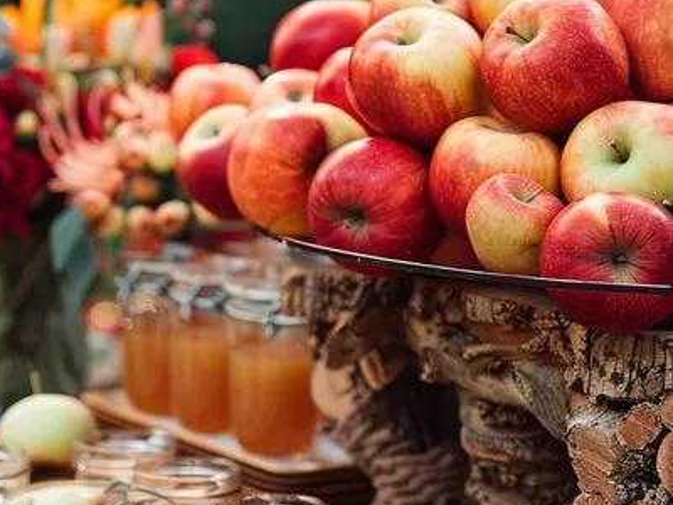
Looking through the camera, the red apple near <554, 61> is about 1.32 metres away.
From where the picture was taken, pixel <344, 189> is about 1.40 metres away.
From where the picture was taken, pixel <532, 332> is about 1.36 metres away.
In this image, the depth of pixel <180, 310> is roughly 1.75 metres.
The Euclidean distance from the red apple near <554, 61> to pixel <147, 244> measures 0.57 metres.
